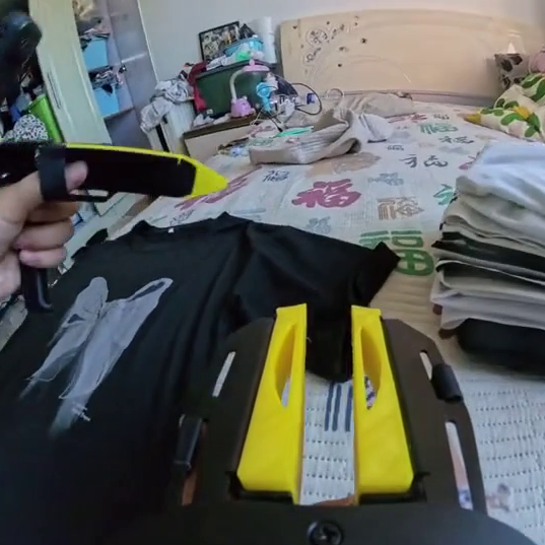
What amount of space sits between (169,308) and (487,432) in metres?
0.376

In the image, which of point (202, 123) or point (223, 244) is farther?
point (202, 123)

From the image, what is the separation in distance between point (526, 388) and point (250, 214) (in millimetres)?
497

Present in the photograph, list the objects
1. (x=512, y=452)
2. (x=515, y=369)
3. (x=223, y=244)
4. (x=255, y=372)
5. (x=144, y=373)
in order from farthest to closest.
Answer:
(x=223, y=244) > (x=144, y=373) > (x=515, y=369) > (x=512, y=452) > (x=255, y=372)

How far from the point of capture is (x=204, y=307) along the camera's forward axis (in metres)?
0.335

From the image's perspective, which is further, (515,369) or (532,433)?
(515,369)

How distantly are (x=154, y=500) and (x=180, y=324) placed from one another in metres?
0.197

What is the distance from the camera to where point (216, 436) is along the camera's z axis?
0.065 m

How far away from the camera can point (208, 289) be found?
367 millimetres

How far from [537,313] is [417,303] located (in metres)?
0.124

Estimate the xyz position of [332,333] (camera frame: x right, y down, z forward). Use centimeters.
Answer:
(5.3, 5.4, 24.7)

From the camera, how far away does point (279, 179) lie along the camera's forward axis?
65.7 centimetres

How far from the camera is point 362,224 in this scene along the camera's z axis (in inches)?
16.09

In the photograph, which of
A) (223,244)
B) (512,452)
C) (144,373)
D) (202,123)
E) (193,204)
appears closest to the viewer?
(512,452)

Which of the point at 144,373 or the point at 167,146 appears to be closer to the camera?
the point at 144,373

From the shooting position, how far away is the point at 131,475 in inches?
8.08

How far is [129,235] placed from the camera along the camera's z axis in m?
0.615

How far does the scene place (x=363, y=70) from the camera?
1533 millimetres

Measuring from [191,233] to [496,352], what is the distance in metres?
0.502

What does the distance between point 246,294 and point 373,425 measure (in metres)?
0.258

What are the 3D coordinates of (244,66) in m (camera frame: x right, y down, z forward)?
(-0.219, -1.220, 1.491)

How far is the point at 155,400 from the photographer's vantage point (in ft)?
0.860

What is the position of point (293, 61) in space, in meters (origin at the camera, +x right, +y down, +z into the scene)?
(0.074, -1.413, 1.651)
